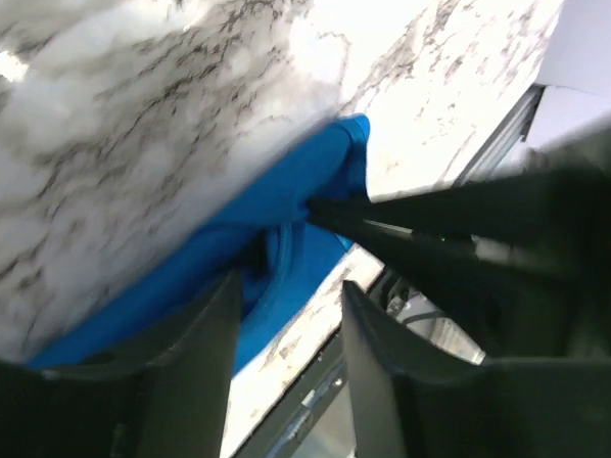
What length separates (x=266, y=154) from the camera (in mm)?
161

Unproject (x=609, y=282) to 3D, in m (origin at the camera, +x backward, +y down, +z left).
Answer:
(-0.086, 0.012, -0.066)

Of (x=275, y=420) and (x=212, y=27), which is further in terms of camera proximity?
(x=275, y=420)

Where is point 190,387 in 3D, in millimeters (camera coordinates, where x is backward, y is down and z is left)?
(-85, 34, 25)

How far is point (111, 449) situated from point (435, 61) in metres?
0.260

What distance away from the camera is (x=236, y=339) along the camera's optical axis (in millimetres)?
135

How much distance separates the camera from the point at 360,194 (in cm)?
19.5

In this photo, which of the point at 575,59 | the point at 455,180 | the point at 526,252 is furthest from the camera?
the point at 575,59

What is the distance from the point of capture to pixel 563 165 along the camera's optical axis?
90 millimetres

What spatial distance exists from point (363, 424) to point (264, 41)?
119mm

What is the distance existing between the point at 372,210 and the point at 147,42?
9.2cm

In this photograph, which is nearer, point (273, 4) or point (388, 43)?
point (273, 4)

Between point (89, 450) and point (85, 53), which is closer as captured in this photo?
point (89, 450)

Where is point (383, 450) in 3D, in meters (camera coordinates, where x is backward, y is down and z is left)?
(-0.071, 0.040, -0.014)

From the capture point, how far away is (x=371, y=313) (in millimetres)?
105

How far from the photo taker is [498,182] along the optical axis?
107 millimetres

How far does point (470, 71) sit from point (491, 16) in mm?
38

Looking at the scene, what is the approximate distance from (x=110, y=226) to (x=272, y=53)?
0.078m

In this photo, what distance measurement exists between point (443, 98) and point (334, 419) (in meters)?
0.394

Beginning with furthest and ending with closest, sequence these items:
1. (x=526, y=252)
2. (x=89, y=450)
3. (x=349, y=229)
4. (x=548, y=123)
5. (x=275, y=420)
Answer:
(x=548, y=123) → (x=275, y=420) → (x=349, y=229) → (x=526, y=252) → (x=89, y=450)

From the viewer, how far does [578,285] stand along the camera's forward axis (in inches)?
3.46

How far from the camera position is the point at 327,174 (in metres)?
0.179

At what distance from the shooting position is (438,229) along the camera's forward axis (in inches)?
4.95
